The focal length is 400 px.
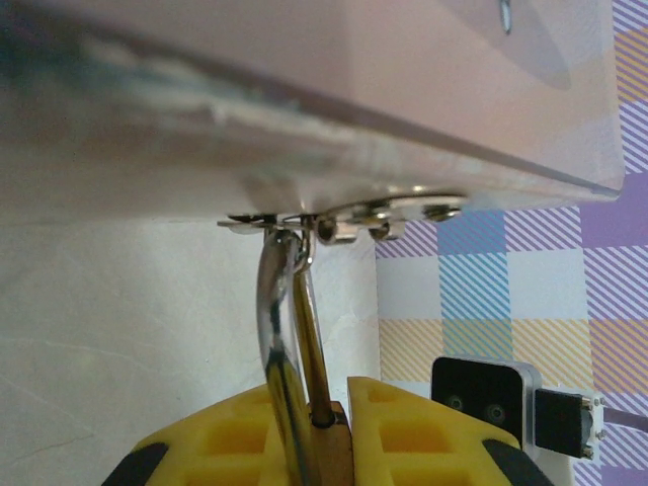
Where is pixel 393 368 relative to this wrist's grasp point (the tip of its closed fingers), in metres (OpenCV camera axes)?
(0.108, 0.144, 0.481)

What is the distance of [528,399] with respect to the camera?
163 millimetres

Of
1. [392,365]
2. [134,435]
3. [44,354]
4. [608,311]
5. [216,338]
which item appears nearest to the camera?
[44,354]

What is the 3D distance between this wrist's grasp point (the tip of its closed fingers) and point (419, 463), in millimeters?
38

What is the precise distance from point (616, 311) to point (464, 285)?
17.7 cm

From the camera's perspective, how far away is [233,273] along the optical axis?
0.21 meters

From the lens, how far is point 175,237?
0.17 metres

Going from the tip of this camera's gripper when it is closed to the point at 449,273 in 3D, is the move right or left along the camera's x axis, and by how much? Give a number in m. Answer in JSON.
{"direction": "right", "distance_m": 0.181}

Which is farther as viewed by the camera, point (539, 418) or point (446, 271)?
point (446, 271)

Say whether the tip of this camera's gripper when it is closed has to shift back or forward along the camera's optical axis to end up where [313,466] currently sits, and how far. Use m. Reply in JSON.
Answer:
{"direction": "back", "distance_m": 0.034}

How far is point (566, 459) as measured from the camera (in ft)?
0.53

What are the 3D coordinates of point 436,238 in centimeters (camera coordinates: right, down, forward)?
(16.7, -0.8, 56.0)

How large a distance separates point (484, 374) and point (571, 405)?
0.110 feet

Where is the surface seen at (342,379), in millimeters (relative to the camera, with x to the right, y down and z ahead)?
(23, 127, 373)

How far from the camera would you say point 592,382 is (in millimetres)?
485

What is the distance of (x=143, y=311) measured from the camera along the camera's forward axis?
0.15 meters

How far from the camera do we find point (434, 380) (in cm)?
18.5

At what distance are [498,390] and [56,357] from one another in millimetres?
166

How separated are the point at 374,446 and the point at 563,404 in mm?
138

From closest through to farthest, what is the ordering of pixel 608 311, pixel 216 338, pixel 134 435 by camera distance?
pixel 134 435, pixel 216 338, pixel 608 311

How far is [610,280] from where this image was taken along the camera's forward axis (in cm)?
48.3

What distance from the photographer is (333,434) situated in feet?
0.25

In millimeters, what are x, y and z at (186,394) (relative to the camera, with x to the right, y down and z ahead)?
(-58, 66, 175)

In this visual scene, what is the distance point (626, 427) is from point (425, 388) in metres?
0.23

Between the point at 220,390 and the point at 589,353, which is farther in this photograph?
the point at 589,353

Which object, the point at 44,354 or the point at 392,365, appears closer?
the point at 44,354

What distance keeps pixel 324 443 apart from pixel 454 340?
0.52m
